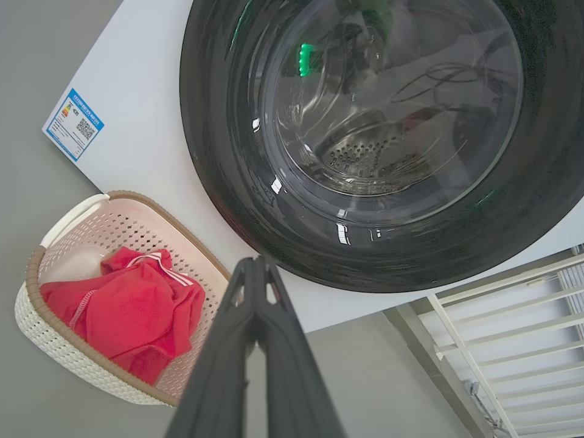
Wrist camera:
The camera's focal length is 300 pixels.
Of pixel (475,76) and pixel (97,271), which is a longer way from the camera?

pixel (97,271)

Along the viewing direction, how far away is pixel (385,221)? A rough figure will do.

42 centimeters

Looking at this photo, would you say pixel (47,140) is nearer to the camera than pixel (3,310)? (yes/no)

no

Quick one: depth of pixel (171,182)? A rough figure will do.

43 centimeters

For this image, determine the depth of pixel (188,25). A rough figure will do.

29 centimeters

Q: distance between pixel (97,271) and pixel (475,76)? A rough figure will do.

55 centimeters

